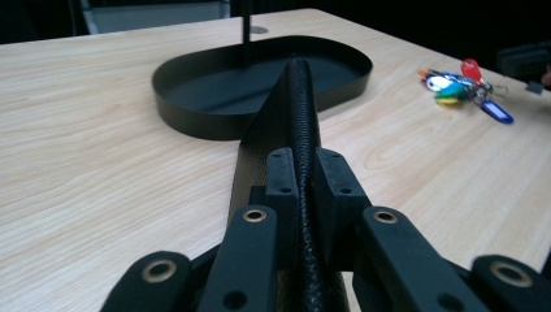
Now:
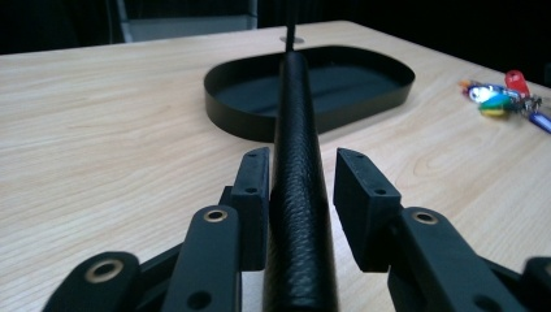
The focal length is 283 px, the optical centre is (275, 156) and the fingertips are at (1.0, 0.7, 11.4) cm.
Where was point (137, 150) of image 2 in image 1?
[79, 154]
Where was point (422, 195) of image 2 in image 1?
[370, 188]
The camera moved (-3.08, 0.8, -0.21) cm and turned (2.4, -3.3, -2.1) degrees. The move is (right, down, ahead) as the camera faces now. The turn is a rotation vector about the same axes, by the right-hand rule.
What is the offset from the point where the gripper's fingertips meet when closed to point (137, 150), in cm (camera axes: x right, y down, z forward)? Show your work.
In image 1: (79, 154)
Lens distortion: small
Corrected for the turn = (79, 154) rotated by (-2.4, 3.3, 2.1) degrees = (102, 159)
Disparity in x = 102 - 137 = -35 px
Pixels from centre = 102 - 275 = -173 px
Depth = (focal length * move right - pixels from centre * move ahead) / disparity = (283 * (-3.08) - (-173) * (-0.21)) / (-35) = (-871.64 - 36.33) / (-35) = -907.97 / (-35) = 25.9 cm
Right of the camera ≈ -12.8 cm
Down from the camera ≈ -0.6 cm
Offset = (right, down, depth) - fingertips = (-12.8, -0.6, 25.9) - (1.0, 0.7, 11.4) = (-13.8, -1.3, 14.5) cm
Would closing now pinch that exact spot? no
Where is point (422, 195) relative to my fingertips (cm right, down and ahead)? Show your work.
In image 1: (370, 188)
Lens distortion: small
Corrected for the turn = (370, 188) rotated by (-2.4, 3.3, 2.1) degrees = (388, 205)
Disparity in x = 388 - 422 = -34 px
Pixels from centre = 388 - 275 = 113 px
Depth = (focal length * move right - pixels from centre * move ahead) / disparity = (283 * (-3.08) - 113 * (-0.21)) / (-34) = (-871.64 - (-23.73)) / (-34) = -847.91 / (-34) = 24.9 cm
Right of the camera = (x - centre x) * depth / focal length = (422 - 275) * 24.9 / 283 = 12.9 cm
Down from the camera = (y - centre y) * depth / focal length = (195 - 156) * 24.9 / 283 = 3.4 cm
Offset = (right, down, depth) - fingertips = (12.9, 3.4, 24.9) - (1.0, 0.7, 11.4) = (11.9, 2.7, 13.5) cm
Would closing now pinch that exact spot? no
